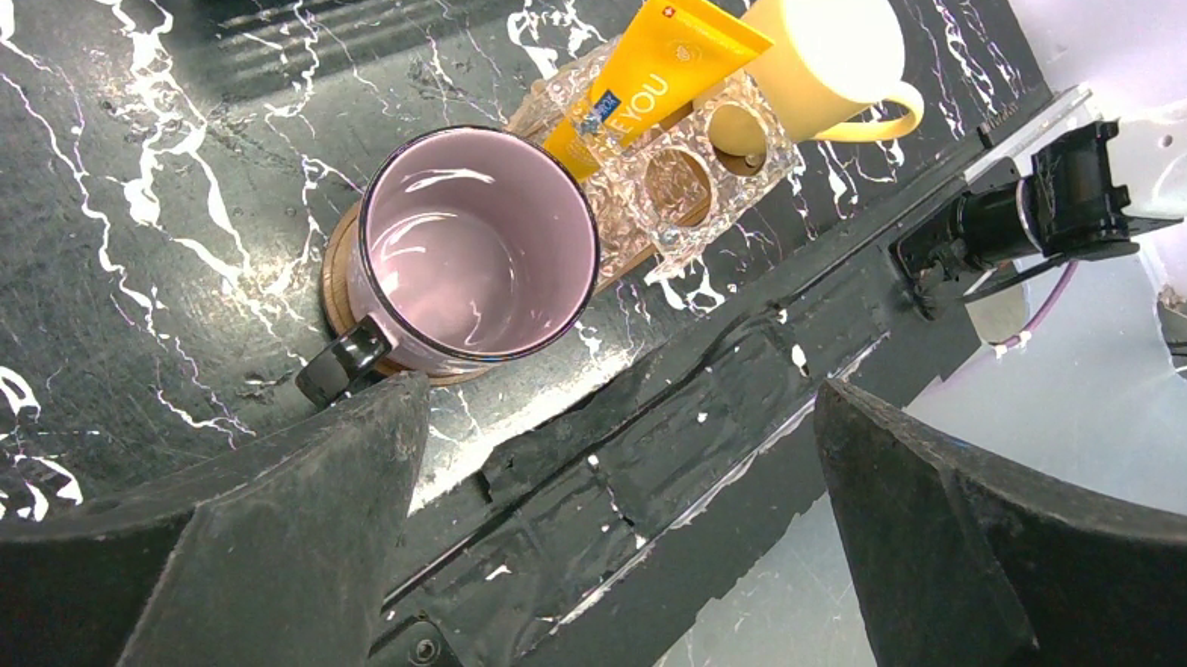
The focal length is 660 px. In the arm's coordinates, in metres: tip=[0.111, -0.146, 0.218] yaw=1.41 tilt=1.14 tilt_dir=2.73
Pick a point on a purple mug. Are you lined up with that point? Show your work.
Purple mug: at (474, 254)
Where the gripper would land if lowered vertically: (421, 415)
Error right in the image ≈ 0.010 m
Error up in the image ≈ 0.075 m
Image right, in the arm's axes = (cos(yaw), sin(yaw)) = (cos(1.41), sin(1.41)) = (0.160, 0.987)
Image up, in the arm's axes = (-sin(yaw), cos(yaw)) = (-0.987, 0.160)
Move = error right * image right + error up * image up = 0.010 * (0.160, 0.987) + 0.075 * (-0.987, 0.160) = (-0.072, 0.022) m
New position = tip + move = (0.111, -0.146) + (-0.072, 0.022) = (0.039, -0.124) m
Distance to move = sqrt((-0.072)^2 + 0.022^2) = 0.075 m
Lined up (within 0.02 m)? 0.075 >= 0.02, so no
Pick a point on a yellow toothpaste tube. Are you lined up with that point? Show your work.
Yellow toothpaste tube: at (687, 43)
Where the gripper would land if lowered vertically: (421, 415)
Error right in the image ≈ 0.049 m
Error up in the image ≈ 0.129 m
Image right, in the arm's axes = (cos(yaw), sin(yaw)) = (cos(1.41), sin(1.41)) = (0.160, 0.987)
Image up, in the arm's axes = (-sin(yaw), cos(yaw)) = (-0.987, 0.160)
Move = error right * image right + error up * image up = 0.049 * (0.160, 0.987) + 0.129 * (-0.987, 0.160) = (-0.119, 0.069) m
New position = tip + move = (0.111, -0.146) + (-0.119, 0.069) = (-0.008, -0.077) m
Distance to move = sqrt((-0.119)^2 + 0.069^2) = 0.138 m
Lined up (within 0.02 m)? 0.138 >= 0.02, so no
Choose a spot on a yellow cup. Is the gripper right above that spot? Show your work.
Yellow cup: at (830, 70)
Where the gripper would land if lowered vertically: (421, 415)
Error right in the image ≈ 0.154 m
Error up in the image ≈ 0.165 m
Image right, in the arm's axes = (cos(yaw), sin(yaw)) = (cos(1.41), sin(1.41)) = (0.160, 0.987)
Image up, in the arm's axes = (-sin(yaw), cos(yaw)) = (-0.987, 0.160)
Move = error right * image right + error up * image up = 0.154 * (0.160, 0.987) + 0.165 * (-0.987, 0.160) = (-0.138, 0.178) m
New position = tip + move = (0.111, -0.146) + (-0.138, 0.178) = (-0.027, 0.032) m
Distance to move = sqrt((-0.138)^2 + 0.178^2) = 0.225 m
Lined up (within 0.02 m)? 0.225 >= 0.02, so no
